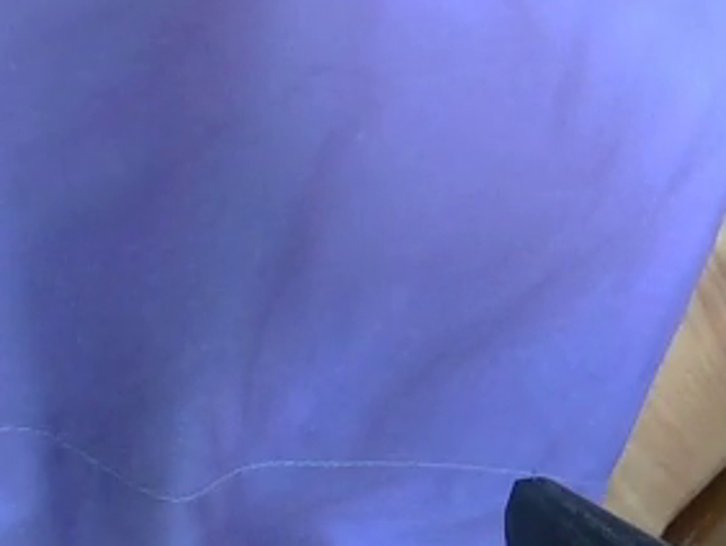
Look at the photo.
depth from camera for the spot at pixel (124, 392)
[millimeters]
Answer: 153mm
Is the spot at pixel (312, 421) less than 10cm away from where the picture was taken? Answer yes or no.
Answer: No
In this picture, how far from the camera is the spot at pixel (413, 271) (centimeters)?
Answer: 18.4cm
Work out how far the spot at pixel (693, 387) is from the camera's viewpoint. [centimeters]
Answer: 28.6cm
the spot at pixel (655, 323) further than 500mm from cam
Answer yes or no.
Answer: No
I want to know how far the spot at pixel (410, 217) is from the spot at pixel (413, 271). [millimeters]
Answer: 11mm
